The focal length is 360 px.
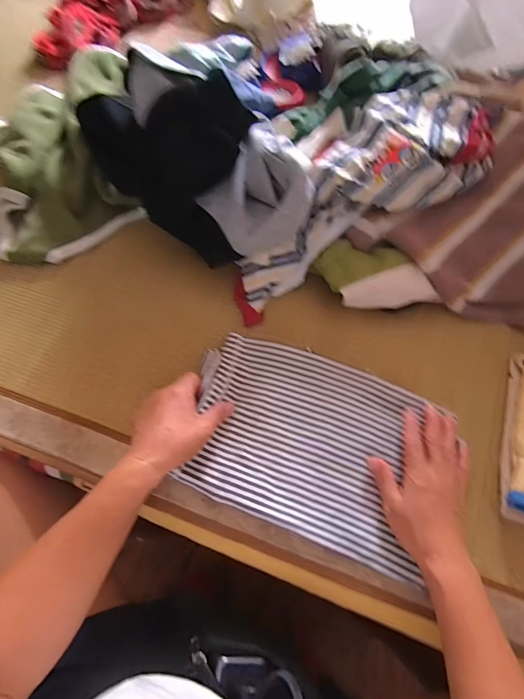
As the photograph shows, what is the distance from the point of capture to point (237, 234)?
1.517ft

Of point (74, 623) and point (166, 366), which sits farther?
point (166, 366)

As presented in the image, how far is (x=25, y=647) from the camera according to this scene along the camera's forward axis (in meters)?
0.290

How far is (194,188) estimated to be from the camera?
1.519ft

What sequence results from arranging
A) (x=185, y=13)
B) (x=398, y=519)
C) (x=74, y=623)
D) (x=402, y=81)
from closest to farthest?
(x=74, y=623), (x=398, y=519), (x=402, y=81), (x=185, y=13)

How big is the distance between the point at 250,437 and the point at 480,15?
70.3 centimetres

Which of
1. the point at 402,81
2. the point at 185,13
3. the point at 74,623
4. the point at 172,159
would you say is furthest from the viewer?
the point at 185,13

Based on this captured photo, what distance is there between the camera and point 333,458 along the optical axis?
43.4cm

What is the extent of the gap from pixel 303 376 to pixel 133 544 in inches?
22.52

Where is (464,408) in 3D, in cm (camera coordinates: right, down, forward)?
(26.0, 7.6, 46.2)

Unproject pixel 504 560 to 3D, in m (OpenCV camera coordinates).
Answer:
(0.275, 0.238, 0.406)

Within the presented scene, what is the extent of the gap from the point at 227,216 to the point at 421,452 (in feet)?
1.214

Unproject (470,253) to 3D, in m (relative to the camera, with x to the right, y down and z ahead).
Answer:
(0.287, -0.133, 0.494)

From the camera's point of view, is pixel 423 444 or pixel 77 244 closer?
pixel 423 444

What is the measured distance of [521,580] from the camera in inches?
15.69

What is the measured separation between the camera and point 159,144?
440 mm

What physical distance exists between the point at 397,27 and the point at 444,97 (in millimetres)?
465

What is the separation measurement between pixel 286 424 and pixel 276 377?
62 millimetres

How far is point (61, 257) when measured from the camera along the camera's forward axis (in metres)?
0.531

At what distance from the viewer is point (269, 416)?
449 mm

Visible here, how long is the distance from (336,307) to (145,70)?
1.219 ft

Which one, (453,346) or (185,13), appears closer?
(453,346)

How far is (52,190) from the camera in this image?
0.536 metres
